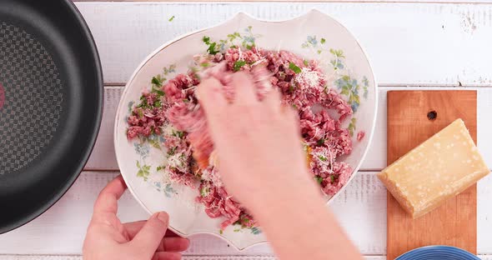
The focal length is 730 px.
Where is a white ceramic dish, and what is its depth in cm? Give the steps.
Location: (264, 35)
Opposite edges: (127, 180), (352, 37)
Span in pixels = sqrt((352 - 127)**2 + (180 - 37)**2) = 267 px
Real span ~ 32.0 cm
Distance from the camera = focal length * real span / span in pixels = 730 * 32.0 / 267 = 87.5 cm
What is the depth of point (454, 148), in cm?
89.8
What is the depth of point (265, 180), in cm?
63.6
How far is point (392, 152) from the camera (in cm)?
92.0
